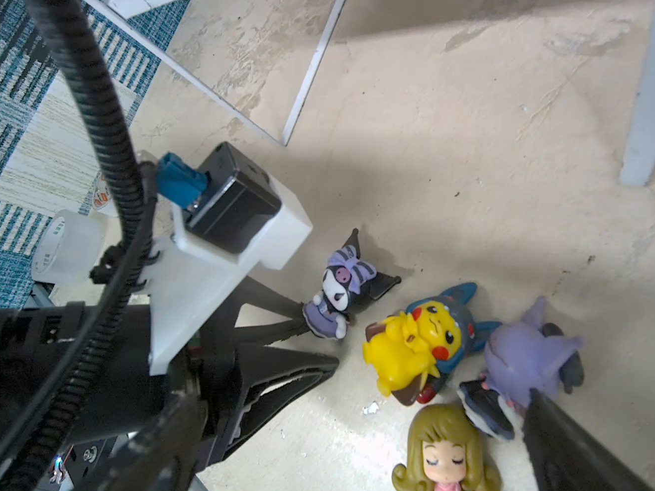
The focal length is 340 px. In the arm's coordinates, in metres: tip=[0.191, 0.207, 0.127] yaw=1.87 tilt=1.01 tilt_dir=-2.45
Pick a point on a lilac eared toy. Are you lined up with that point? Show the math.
Lilac eared toy: at (532, 358)
Going straight down, the gripper lands at: (452, 406)
Offset right in the image: about 0.039 m
Offset up in the image: about 0.017 m
Image right, in the arm's axes = (cos(yaw), sin(yaw)) = (cos(1.87), sin(1.87)) = (-0.295, 0.956)
Image up, in the arm's axes = (-sin(yaw), cos(yaw)) = (-0.956, -0.295)
Move = offset right * image right + offset up * image up = 0.039 * (-0.295, 0.956) + 0.017 * (-0.956, -0.295) = (-0.028, 0.032) m
New position = tip + move = (0.191, 0.207) + (-0.028, 0.032) = (0.163, 0.239) m
Distance to move = sqrt((-0.028)^2 + 0.032^2) = 0.043 m
Lined up (within 0.02 m)? 0.043 >= 0.02, so no
